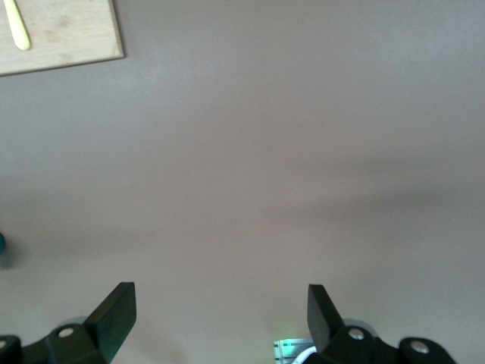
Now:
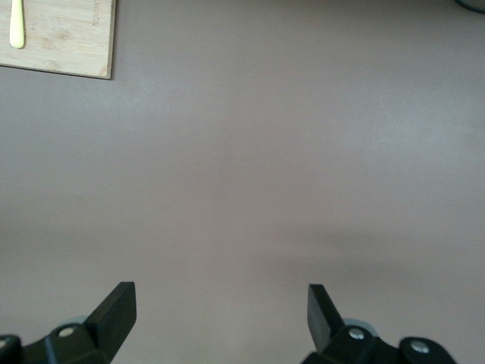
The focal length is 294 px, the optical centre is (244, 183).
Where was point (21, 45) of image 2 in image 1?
[28, 45]
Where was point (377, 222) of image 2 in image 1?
[447, 141]
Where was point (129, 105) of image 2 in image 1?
[150, 80]
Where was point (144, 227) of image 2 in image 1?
[198, 202]
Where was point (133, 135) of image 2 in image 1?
[163, 110]
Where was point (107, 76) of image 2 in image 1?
[121, 54]
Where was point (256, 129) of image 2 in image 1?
[291, 70]
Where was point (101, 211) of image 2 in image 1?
[152, 195]
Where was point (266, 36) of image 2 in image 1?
out of view
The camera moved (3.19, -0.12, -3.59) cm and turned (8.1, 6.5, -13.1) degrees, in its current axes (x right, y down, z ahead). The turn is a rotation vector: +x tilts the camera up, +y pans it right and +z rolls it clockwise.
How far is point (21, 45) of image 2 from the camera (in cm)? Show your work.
Match in image 1: (28, 45)
Lens distortion: small
Without the rotation = (28, 45) rotated by (-8.1, -6.5, 13.1) degrees = (24, 34)
Disparity in y = 34 - 45 = -11 px
Pixels from centre = 34 - 183 = -149 px
Depth = (focal length * move down - pixels from centre * move ahead) / disparity = (294 * (-0.12) - (-149) * (-3.59)) / (-11) = (-35.28 - 534.91) / (-11) = -570.19 / (-11) = 51.8 cm
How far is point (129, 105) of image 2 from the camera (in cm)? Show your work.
Match in image 1: (150, 80)
Lens distortion: small
Without the rotation = (150, 80) rotated by (-8.1, -6.5, 13.1) degrees = (139, 99)
Disparity in x = 139 - 129 = 10 px
Pixels from centre = 139 - 244 = -105 px
Depth = (focal length * move right - pixels from centre * move ahead) / disparity = (294 * 3.19 - (-105) * (-3.59)) / 10 = (937.86 - 376.95) / 10 = 560.91 / 10 = 56.1 cm
